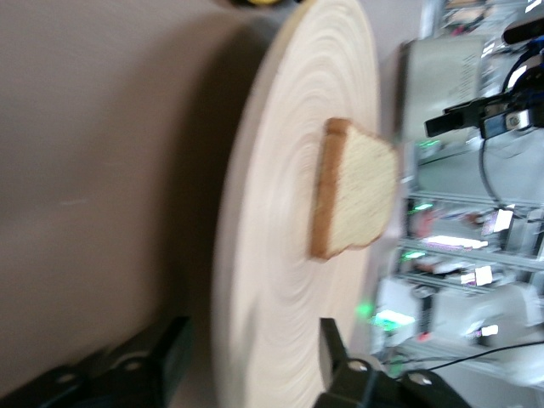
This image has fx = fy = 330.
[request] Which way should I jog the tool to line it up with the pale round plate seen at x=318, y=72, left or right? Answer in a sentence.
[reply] To reach the pale round plate, the hand has to go right.
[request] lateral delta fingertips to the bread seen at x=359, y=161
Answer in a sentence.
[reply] The arm's lateral step to align the jaws with the bread is 3.3 inches right.
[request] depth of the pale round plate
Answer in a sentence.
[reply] The pale round plate lies at roughly 8.4 inches from the camera.
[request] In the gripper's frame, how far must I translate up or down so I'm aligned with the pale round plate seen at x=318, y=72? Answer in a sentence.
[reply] The TCP, moving up or down in the gripper's own frame to center on the pale round plate seen at x=318, y=72, needs to go 5.7 inches up.
